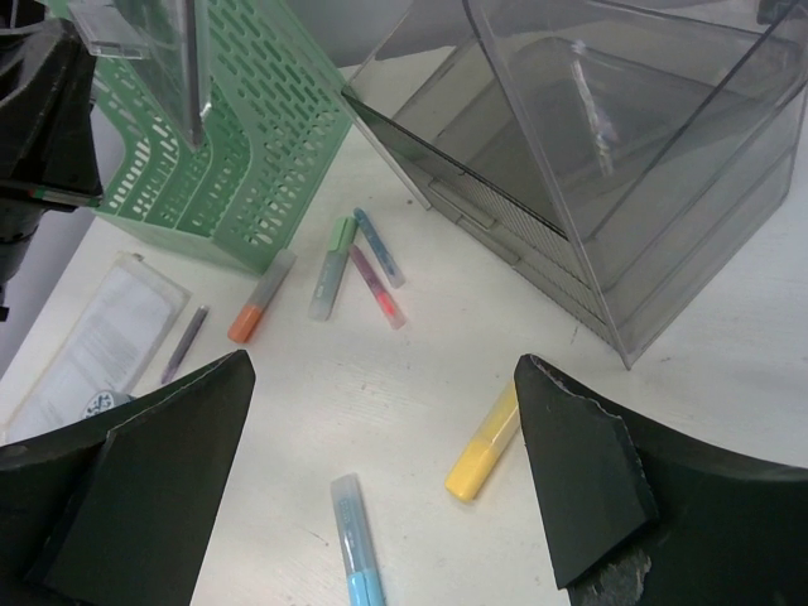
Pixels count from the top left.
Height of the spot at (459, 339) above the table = 0 in
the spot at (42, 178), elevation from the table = 11 in
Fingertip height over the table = 9 in
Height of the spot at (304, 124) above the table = 2 in
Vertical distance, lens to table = 14 in
